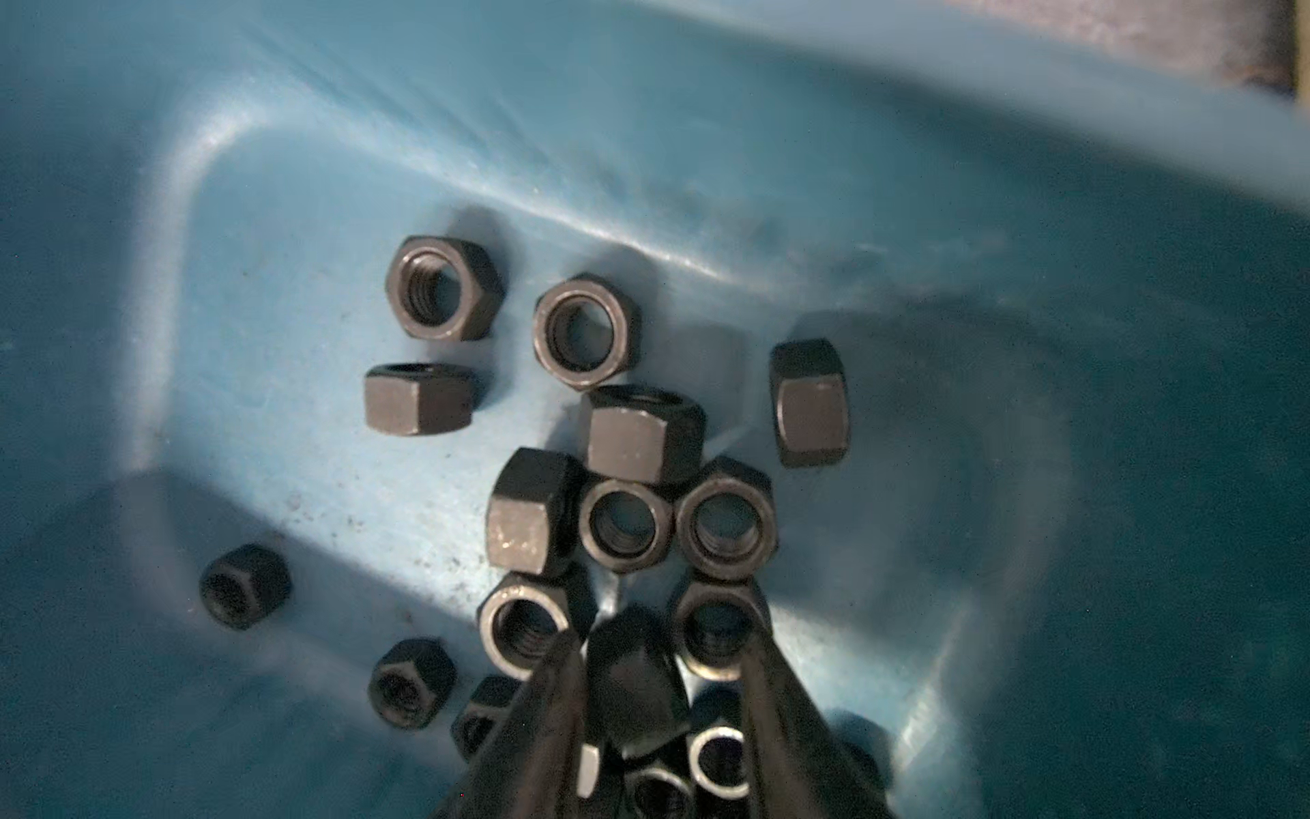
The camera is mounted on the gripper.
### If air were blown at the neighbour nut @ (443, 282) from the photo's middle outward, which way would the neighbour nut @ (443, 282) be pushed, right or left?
left

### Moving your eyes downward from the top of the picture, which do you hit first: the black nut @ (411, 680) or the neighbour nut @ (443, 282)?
the neighbour nut

